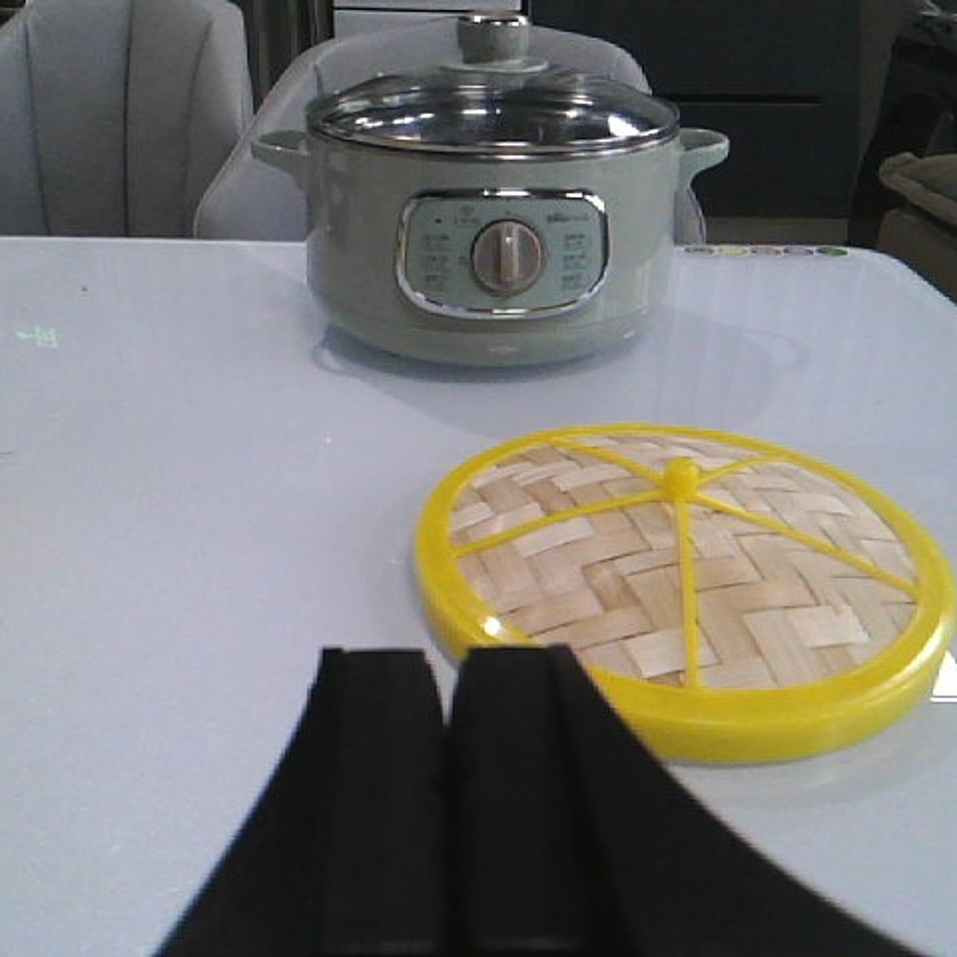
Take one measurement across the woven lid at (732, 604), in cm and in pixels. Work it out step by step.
Actual span ≈ 21.1 cm
Endpoints: (437, 491), (932, 681)
Span in pixels = sqrt((932 - 437)^2 + (681 - 491)^2) = 530 px
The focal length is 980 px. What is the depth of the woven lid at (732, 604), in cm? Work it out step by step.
Distance from the camera = focal length * actual span / span in pixels = 980 * 21.1 / 530 = 39.0 cm
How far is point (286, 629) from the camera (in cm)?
39.6
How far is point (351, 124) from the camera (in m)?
0.59
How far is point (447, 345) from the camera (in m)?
0.58
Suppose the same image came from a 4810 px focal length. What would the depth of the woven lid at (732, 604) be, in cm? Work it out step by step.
Distance from the camera = focal length * actual span / span in pixels = 4810 * 21.1 / 530 = 191.5 cm
